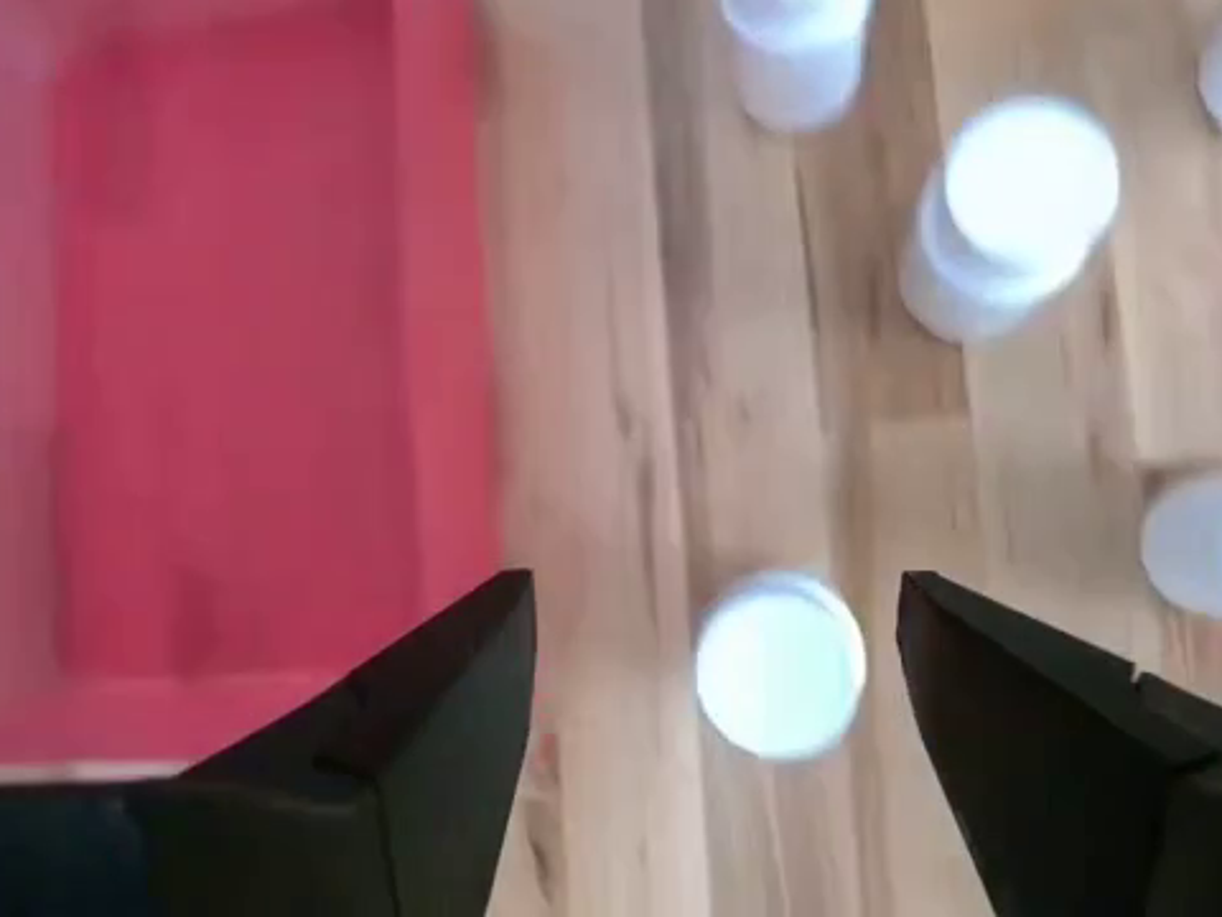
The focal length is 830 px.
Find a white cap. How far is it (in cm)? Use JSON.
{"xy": [780, 673], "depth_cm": 17.9}
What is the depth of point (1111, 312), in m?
0.238
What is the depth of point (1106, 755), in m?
0.065
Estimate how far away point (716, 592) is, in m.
0.252
